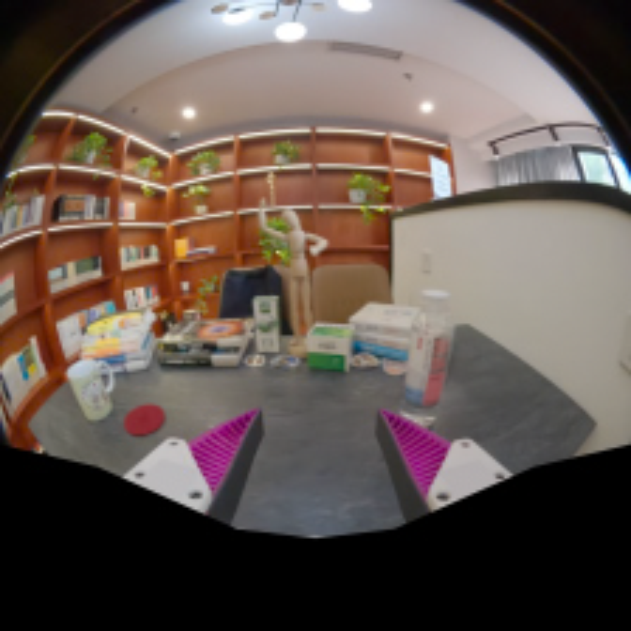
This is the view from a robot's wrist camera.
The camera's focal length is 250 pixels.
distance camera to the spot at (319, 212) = 2.3 meters
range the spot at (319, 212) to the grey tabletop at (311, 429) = 2.3 meters
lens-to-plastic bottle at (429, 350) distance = 0.3 meters
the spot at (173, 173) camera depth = 2.0 meters
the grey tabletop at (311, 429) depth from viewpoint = 0.3 meters
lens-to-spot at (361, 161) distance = 2.2 meters
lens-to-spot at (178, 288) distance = 2.4 meters
